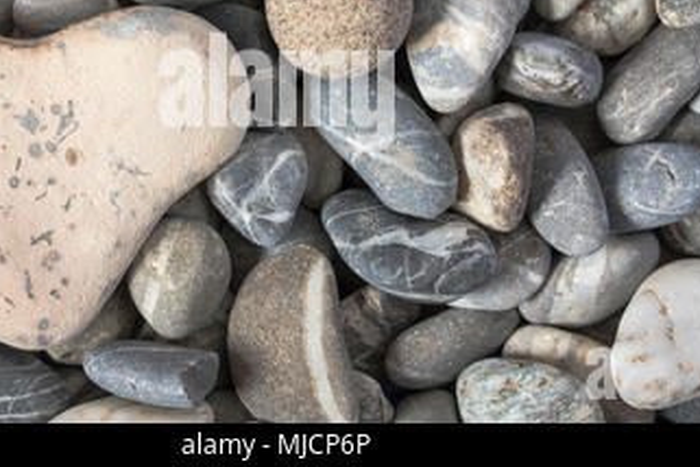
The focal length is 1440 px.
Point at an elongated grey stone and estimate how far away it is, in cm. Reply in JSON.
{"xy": [408, 249], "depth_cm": 37.7}
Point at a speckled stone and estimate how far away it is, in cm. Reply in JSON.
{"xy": [456, 18], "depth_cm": 37.7}
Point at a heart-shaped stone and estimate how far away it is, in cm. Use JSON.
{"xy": [46, 153], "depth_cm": 36.9}
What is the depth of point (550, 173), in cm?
38.8
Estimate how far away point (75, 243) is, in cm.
37.1
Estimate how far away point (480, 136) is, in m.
0.381
